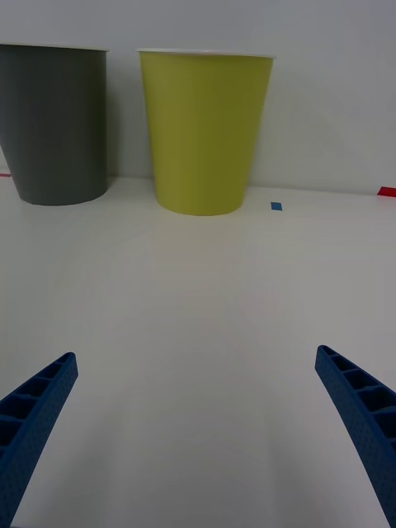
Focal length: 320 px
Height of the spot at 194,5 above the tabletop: 30.0 cm
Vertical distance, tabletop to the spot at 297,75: 20.9 cm
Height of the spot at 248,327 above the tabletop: 0.0 cm
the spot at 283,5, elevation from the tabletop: 30.5 cm
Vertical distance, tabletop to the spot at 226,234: 0.0 cm
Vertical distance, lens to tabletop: 22.0 cm
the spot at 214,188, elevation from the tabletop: 4.9 cm
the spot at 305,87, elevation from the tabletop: 19.0 cm
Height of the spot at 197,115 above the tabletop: 15.7 cm
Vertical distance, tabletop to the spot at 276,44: 25.3 cm
